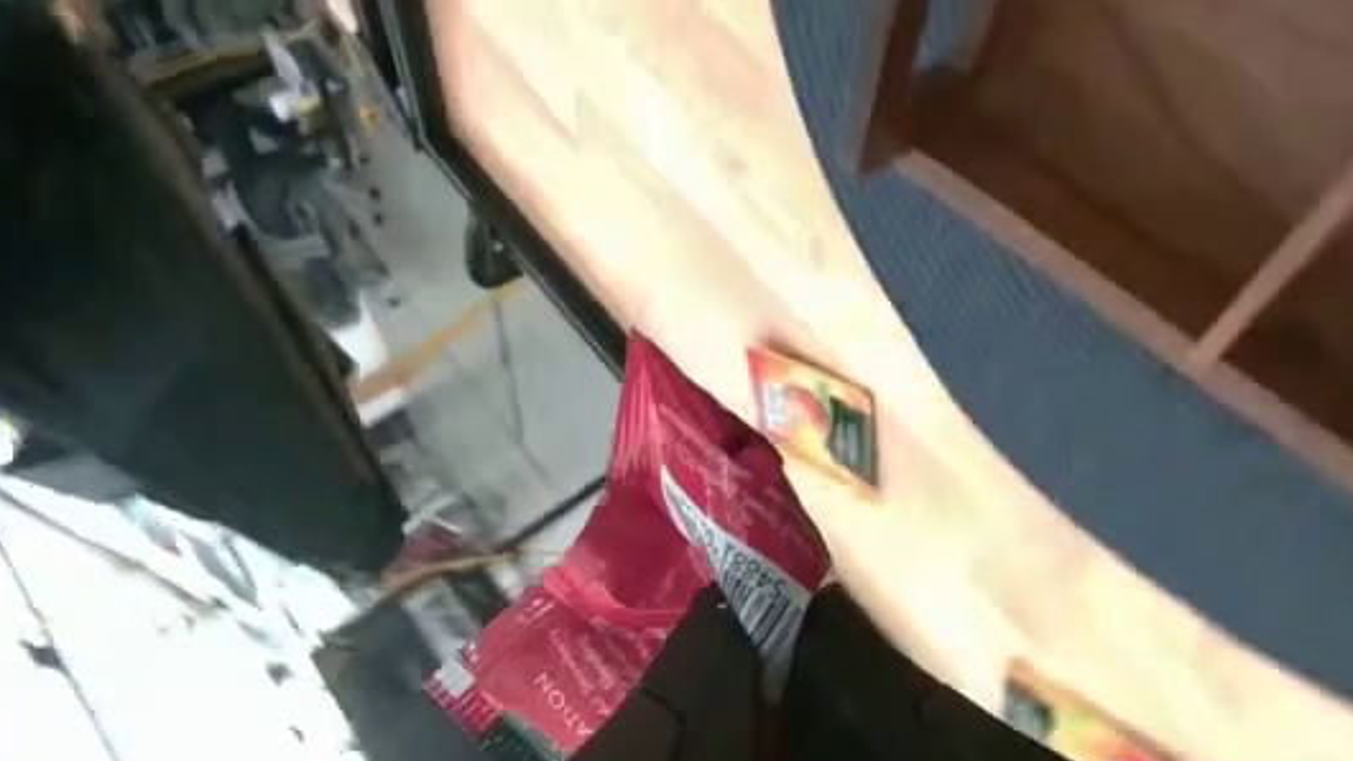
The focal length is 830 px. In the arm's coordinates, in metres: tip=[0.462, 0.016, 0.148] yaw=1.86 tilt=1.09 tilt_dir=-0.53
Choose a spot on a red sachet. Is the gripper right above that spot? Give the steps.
Red sachet: at (672, 563)
Where the gripper would land: (1324, 207)
Gap right in the image ≈ -0.015 m
Gap up in the image ≈ -0.010 m
Image right, in the arm's axes = (cos(yaw), sin(yaw)) = (cos(1.86), sin(1.86)) = (-0.285, 0.958)
Image up, in the arm's axes = (-sin(yaw), cos(yaw)) = (-0.958, -0.285)
Move = gap right × image right + gap up × image up = -0.015 × (-0.285, 0.958) + (-0.010) × (-0.958, -0.285) = (0.014, -0.012) m
Goal = tip + move = (0.462, 0.016) + (0.014, -0.012) = (0.476, 0.004) m
Distance to move = √(0.014² + (-0.012)²) = 0.018 m
Lined up (within 0.02 m)? 0.018 < 0.02, so yes
